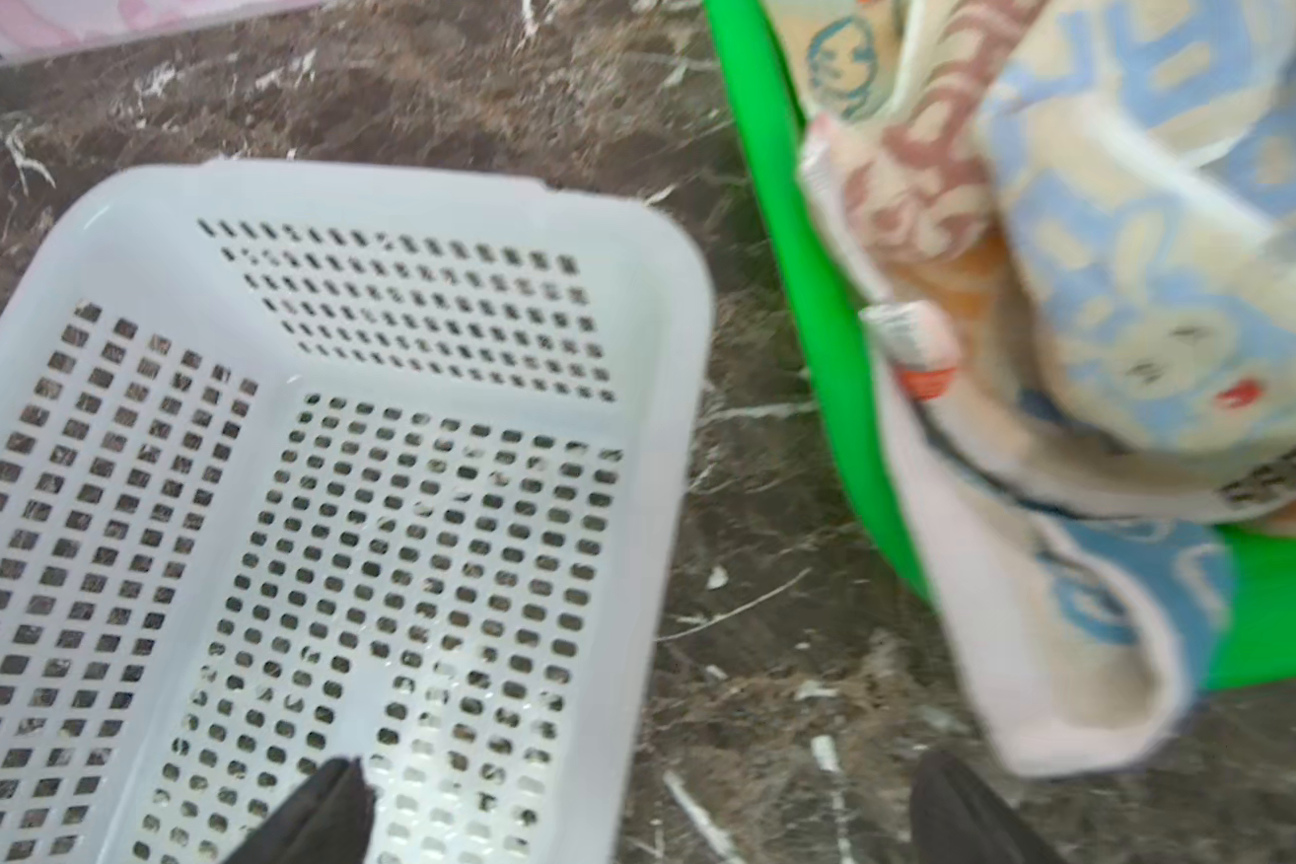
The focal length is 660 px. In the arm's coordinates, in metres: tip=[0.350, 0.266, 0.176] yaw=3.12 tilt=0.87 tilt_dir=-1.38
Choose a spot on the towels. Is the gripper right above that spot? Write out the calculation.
Towels: at (1180, 251)
Where the gripper would land: (742, 731)
Error right in the image ≈ 0.130 m
Error up in the image ≈ 0.111 m
Image right, in the arm's axes = (cos(yaw), sin(yaw)) = (cos(3.12), sin(3.12)) = (-1.000, 0.022)
Image up, in the arm's axes = (-sin(yaw), cos(yaw)) = (-0.022, -1.000)
Move = error right · image right + error up · image up = 0.130 · (-1.000, 0.022) + 0.111 · (-0.022, -1.000) = (-0.132, -0.108) m
Target = tip + move = (0.350, 0.266) + (-0.132, -0.108) = (0.218, 0.158) m
Length of the move = √((-0.132)² + (-0.108)²) = 0.171 m
Lined up (within 0.02 m)? 0.171 ≥ 0.02, so no
